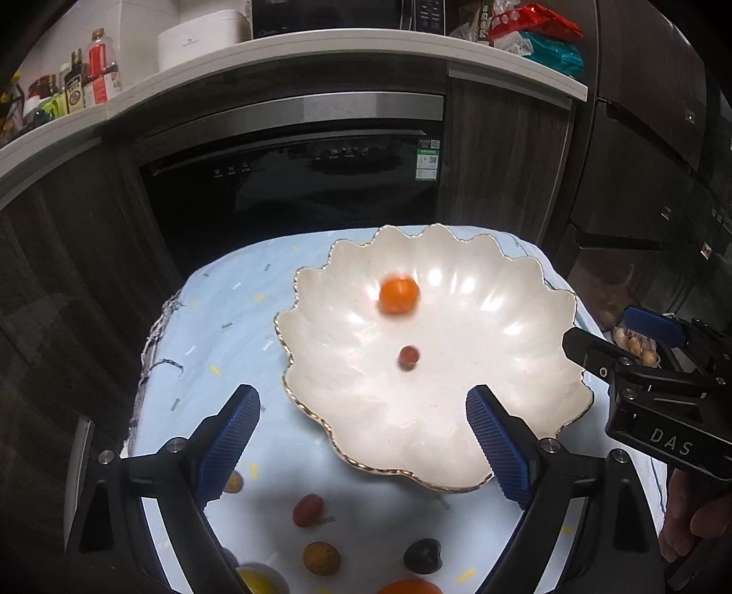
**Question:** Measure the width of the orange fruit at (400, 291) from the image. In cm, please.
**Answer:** Approx. 4.3 cm

